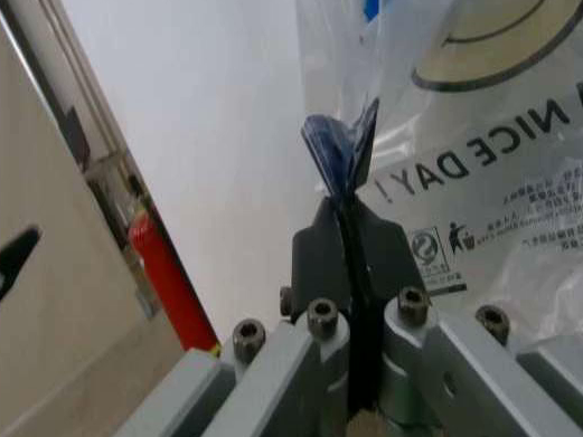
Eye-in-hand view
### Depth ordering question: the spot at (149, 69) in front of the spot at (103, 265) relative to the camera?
yes

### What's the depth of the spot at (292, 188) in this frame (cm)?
67.1cm

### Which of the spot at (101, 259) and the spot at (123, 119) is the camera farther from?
the spot at (101, 259)

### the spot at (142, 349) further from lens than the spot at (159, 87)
yes

